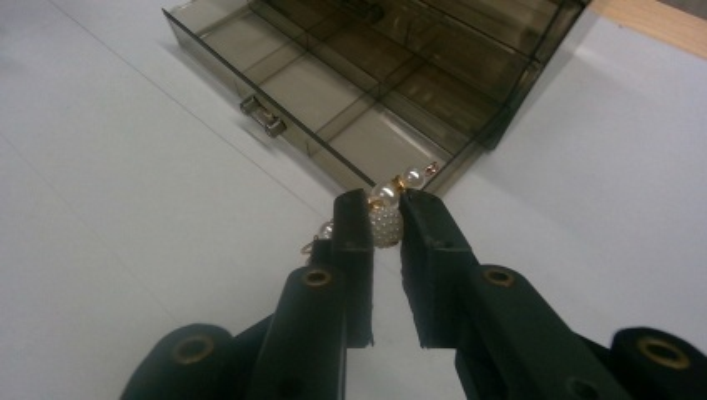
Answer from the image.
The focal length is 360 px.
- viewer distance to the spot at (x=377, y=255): 8.0 inches
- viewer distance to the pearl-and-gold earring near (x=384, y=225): 3.7 inches
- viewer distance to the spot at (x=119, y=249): 7.9 inches
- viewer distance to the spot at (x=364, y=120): 9.7 inches
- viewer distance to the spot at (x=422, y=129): 9.6 inches
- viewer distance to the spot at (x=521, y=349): 2.1 inches
